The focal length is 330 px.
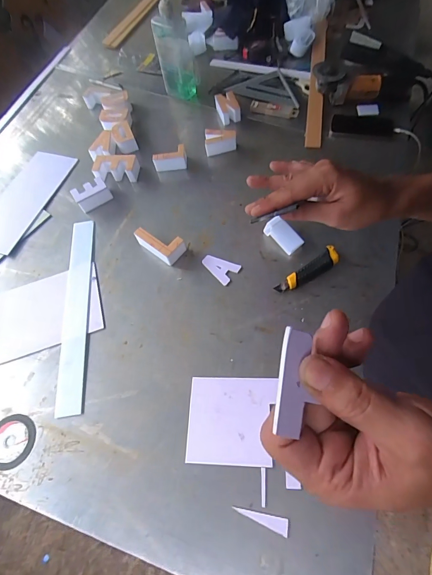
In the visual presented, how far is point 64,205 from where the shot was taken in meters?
0.892

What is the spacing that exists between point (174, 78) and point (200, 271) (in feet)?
2.059

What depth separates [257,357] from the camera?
64.0 centimetres

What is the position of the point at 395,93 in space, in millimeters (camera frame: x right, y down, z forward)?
(508, -550, 886)

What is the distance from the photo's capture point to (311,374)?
0.169 meters

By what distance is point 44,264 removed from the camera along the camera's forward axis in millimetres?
786

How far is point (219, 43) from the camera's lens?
107.9cm

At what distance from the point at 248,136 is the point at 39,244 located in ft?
2.028

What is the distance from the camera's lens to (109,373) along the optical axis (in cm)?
66.0

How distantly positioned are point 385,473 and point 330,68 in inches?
39.24

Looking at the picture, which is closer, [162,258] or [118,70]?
[162,258]

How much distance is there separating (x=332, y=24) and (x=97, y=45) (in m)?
0.827

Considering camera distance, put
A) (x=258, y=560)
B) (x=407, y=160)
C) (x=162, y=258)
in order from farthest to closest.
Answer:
(x=407, y=160)
(x=162, y=258)
(x=258, y=560)

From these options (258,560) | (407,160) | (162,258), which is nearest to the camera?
(258,560)

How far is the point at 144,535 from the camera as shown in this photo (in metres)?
0.544

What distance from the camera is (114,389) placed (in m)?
0.645

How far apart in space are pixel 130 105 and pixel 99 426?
36.25 inches

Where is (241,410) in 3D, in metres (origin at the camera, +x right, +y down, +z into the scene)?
(0.045, 0.219, 0.602)

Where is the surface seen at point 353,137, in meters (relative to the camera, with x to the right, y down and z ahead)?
(0.364, -0.399, 0.841)

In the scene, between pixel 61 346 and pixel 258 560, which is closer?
pixel 258 560

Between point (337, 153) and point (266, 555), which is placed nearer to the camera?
point (266, 555)

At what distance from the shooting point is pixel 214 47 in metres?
1.098

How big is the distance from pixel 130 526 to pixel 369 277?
0.625m
